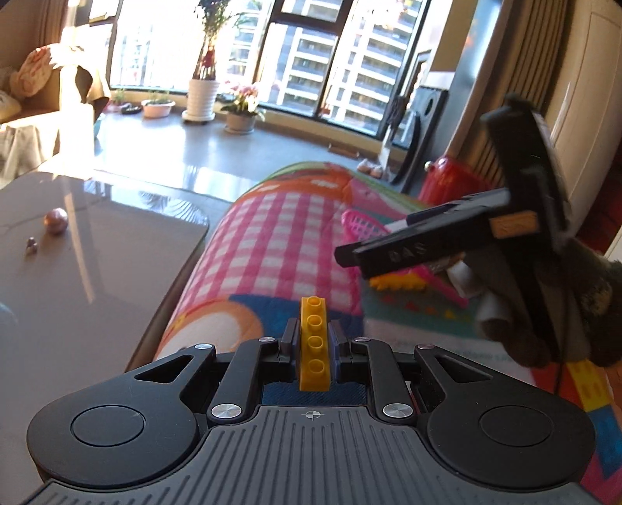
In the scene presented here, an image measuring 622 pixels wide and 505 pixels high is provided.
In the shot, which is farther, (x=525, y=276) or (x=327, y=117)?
(x=327, y=117)

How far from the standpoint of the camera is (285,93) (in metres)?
2.571

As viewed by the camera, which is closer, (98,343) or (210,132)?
(98,343)

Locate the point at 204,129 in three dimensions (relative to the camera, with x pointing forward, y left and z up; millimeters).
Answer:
(2248, 938, 1085)

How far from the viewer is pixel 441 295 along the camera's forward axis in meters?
0.287

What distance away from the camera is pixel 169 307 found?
327mm

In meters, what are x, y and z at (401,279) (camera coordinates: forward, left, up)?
(0.272, -0.085, -0.024)

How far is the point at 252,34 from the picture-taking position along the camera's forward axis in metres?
2.172

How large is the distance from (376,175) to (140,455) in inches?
92.98

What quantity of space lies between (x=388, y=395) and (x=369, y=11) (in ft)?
9.940

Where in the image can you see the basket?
(362, 225)

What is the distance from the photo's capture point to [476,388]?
0.206ft

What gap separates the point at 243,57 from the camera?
2318mm

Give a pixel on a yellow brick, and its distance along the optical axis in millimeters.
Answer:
(314, 342), 120 millimeters

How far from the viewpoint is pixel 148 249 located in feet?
1.290

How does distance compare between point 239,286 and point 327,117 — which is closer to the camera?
point 239,286

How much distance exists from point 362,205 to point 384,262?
0.805 feet

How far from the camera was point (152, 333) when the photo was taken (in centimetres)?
29.1

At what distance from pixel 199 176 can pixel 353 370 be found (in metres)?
1.684
